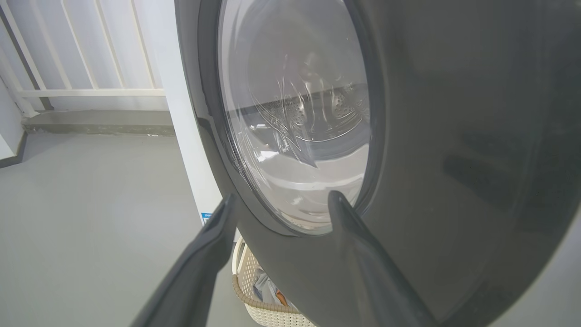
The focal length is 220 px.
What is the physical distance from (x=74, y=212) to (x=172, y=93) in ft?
2.18

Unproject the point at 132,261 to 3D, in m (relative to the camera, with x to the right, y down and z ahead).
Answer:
(-0.418, 0.271, 0.589)

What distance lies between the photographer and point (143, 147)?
1114 millimetres

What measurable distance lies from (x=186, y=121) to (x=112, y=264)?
460 millimetres

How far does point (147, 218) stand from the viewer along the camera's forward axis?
0.72m

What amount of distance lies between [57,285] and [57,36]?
1169 mm

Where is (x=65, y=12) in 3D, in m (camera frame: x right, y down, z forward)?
(-1.022, -0.677, 0.955)

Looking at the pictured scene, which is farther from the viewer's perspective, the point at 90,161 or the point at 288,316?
the point at 90,161

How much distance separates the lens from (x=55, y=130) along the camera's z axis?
1.18 m

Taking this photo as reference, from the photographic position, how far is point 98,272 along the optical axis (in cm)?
55.9

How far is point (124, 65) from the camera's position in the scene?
1.09 metres

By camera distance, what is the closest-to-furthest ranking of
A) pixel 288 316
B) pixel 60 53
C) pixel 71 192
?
pixel 288 316, pixel 71 192, pixel 60 53

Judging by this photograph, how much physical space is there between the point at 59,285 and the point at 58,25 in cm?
117.7

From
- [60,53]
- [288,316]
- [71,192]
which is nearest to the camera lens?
[288,316]

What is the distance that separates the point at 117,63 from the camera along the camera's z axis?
1.09m

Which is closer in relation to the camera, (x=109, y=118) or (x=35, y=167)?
(x=35, y=167)

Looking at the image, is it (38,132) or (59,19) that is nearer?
(59,19)

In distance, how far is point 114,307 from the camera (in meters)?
0.49

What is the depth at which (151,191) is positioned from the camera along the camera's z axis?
84.0 cm

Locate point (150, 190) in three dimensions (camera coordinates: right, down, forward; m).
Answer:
(-0.524, 0.116, 0.840)

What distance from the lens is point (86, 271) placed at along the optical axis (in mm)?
560

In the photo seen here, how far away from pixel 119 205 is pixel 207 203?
1.465 feet

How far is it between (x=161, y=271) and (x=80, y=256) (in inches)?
9.86
